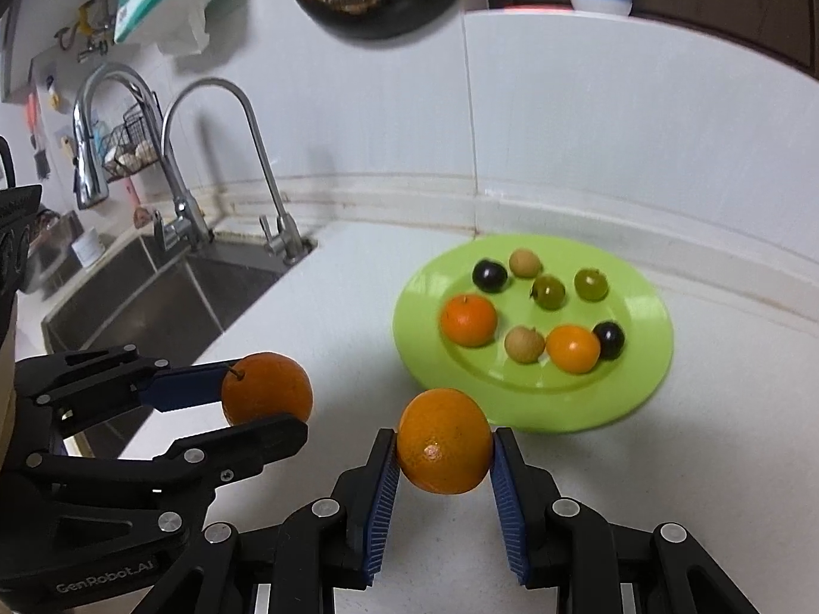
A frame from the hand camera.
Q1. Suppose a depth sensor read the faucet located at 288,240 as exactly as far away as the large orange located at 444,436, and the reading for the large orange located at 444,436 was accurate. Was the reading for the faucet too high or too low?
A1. Too low.

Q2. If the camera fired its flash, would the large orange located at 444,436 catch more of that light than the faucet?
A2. Yes.

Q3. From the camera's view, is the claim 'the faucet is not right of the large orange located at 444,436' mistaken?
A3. No.

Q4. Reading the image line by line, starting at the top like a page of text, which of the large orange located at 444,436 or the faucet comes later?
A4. The large orange.

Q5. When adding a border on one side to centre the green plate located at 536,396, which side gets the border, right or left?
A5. Right.

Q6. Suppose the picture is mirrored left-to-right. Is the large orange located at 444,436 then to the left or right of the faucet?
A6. Left.

